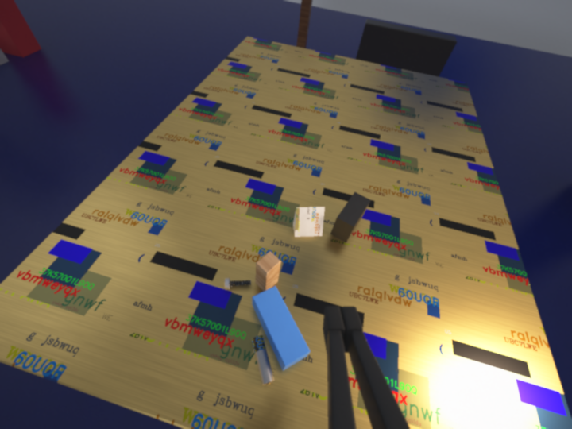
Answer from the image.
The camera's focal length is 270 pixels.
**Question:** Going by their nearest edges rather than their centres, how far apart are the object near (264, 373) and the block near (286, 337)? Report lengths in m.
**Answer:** 0.005

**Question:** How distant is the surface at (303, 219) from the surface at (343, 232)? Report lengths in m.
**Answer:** 0.065

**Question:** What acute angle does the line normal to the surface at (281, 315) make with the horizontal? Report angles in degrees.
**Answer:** 90

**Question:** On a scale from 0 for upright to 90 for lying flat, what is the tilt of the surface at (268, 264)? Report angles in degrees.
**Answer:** 89

